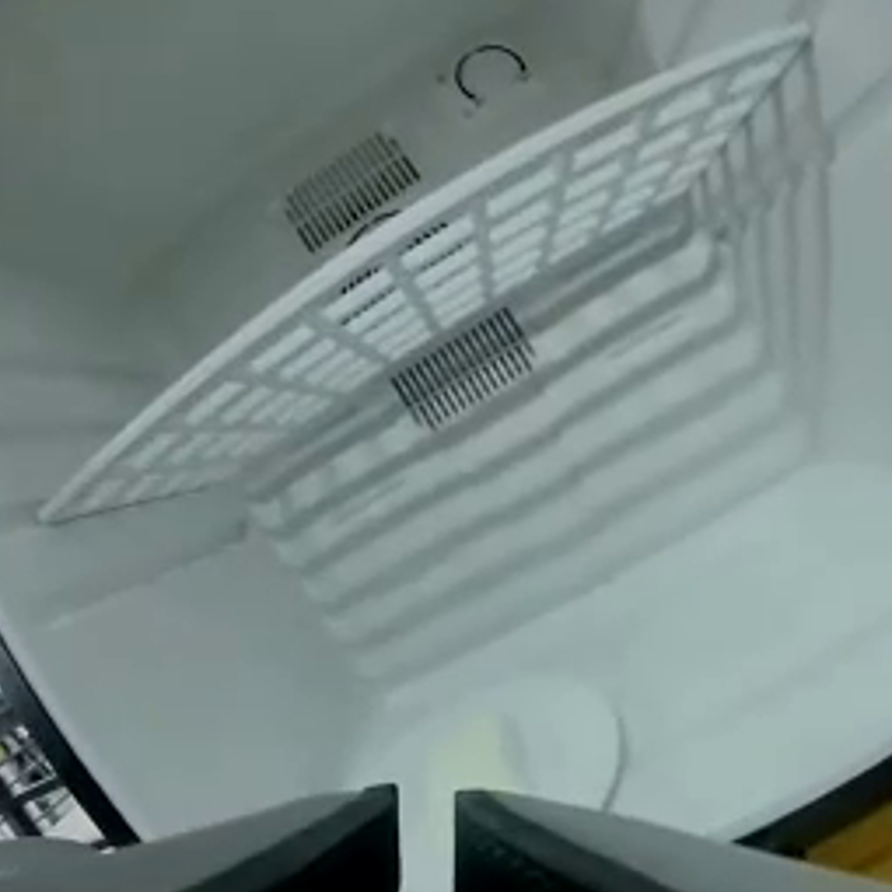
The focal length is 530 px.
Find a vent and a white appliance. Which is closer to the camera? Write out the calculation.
Vent: pixel (487, 355), depth ≈ 32.6 cm
White appliance: pixel (680, 201), depth ≈ 28.0 cm
Comparison: 28.0 < 32.6
Closer to the camera: white appliance
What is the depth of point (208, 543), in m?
0.307
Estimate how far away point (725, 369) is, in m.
0.296
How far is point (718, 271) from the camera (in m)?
0.286
